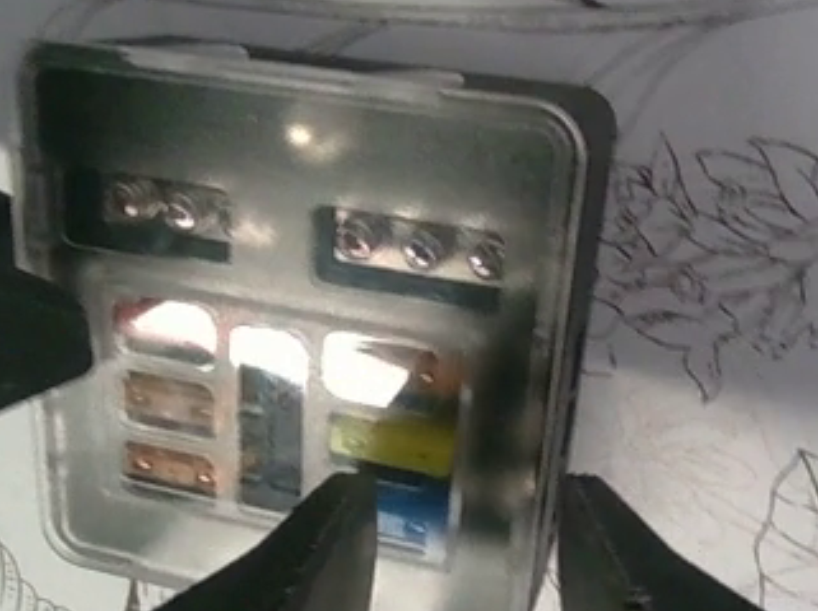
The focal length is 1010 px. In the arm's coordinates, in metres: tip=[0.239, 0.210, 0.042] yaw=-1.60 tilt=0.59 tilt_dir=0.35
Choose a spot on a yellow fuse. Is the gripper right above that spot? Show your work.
Yellow fuse: at (403, 444)
Where the gripper would land: (444, 494)
Gap right in the picture ~ -0.005 m
Gap up in the picture ~ 0.008 m
Picture right, in the arm's axes = (cos(yaw), sin(yaw)) = (cos(-1.60), sin(-1.60)) = (-0.029, -1.000)
Picture up, in the arm's axes = (-sin(yaw), cos(yaw)) = (1.000, -0.029)
Move = gap right * picture right + gap up * picture up = -0.005 * (-0.029, -1.000) + 0.008 * (1.000, -0.029) = (0.008, 0.005) m
Goal = tip + move = (0.239, 0.210) + (0.008, 0.005) = (0.247, 0.215) m
Distance to move = sqrt(0.008**2 + 0.005**2) = 0.009 m
Lined up (within 0.02 m)? 0.009 < 0.02, so yes
